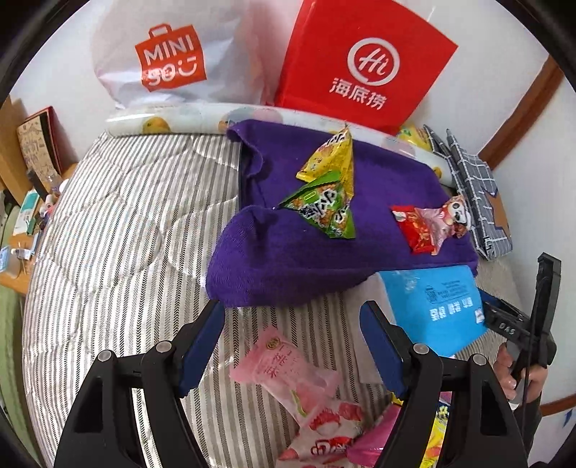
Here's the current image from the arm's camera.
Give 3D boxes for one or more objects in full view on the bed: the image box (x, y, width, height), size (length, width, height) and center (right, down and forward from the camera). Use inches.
1. pink candy bag: [230, 327, 109, 99], [2.7, 1.9, 1.1], [-0.1, 4.0, 5.2] in

